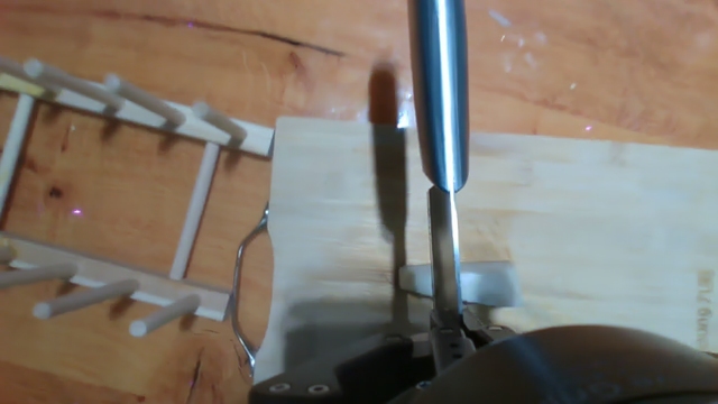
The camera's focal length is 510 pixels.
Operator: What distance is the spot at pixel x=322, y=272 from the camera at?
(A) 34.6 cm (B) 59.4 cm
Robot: A
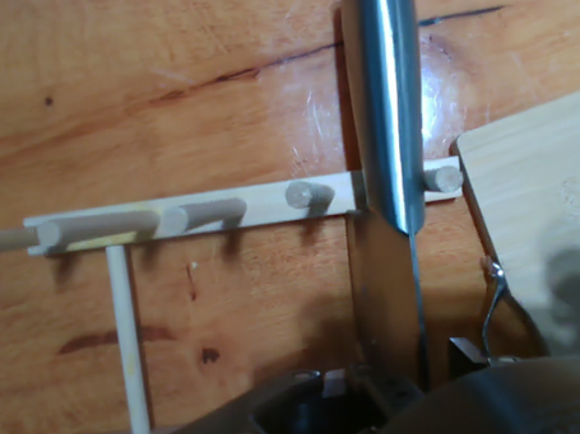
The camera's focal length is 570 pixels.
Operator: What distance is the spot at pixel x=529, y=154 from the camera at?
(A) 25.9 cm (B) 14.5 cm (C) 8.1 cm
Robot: A
